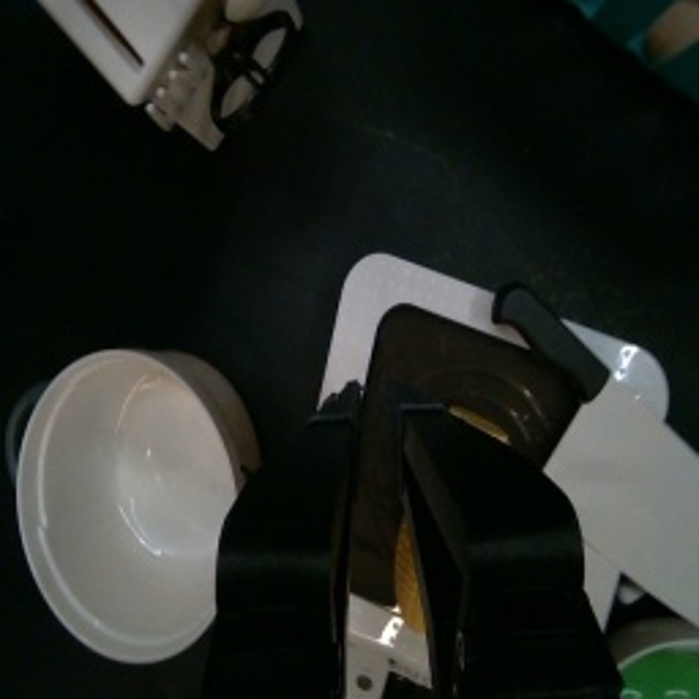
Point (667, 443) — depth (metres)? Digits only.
0.189
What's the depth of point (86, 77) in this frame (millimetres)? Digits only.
258
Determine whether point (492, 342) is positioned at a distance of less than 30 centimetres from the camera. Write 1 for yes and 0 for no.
1
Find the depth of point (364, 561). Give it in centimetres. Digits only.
21.4
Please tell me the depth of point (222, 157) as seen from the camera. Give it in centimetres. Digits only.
24.0
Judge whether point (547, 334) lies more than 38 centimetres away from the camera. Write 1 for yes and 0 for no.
0
